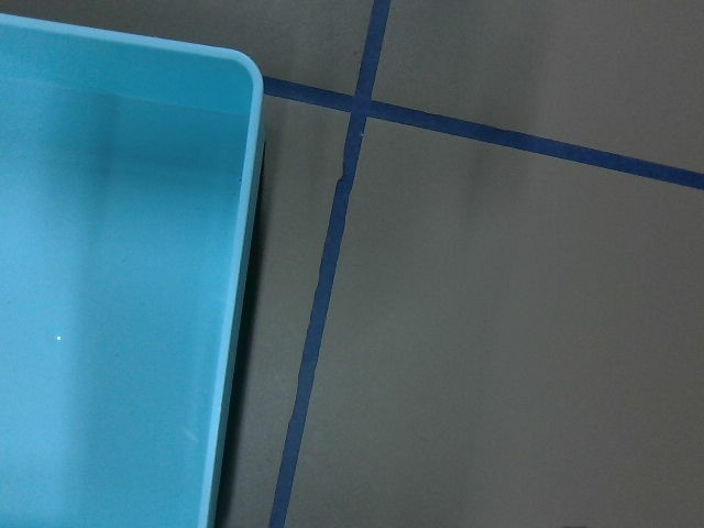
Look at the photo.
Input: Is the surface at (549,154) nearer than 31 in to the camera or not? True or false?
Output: True.
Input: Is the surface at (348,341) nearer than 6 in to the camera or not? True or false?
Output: False.
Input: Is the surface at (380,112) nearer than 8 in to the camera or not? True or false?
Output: False.
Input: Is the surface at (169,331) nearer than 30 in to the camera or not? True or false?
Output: True.
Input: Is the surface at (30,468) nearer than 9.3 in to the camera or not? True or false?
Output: False.
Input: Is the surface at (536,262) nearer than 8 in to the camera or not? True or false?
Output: False.
